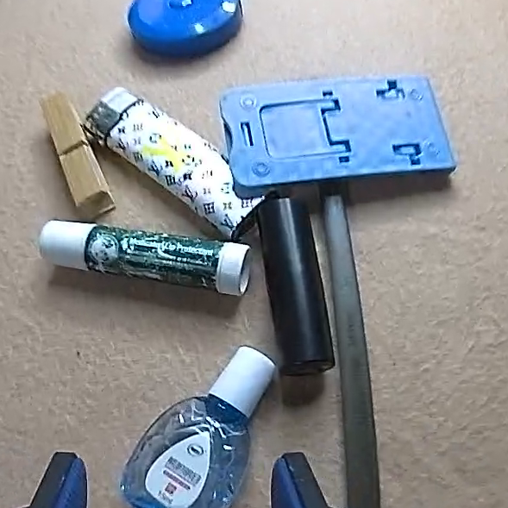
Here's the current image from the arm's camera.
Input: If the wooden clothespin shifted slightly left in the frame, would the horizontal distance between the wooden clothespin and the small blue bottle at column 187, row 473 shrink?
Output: no
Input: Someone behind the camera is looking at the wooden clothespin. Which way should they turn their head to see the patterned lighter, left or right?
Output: right
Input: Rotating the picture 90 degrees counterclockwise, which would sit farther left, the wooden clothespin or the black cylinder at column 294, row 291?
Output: the wooden clothespin
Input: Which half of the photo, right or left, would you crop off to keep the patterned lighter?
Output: right
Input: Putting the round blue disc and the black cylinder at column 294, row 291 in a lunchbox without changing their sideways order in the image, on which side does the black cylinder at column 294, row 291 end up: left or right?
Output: right
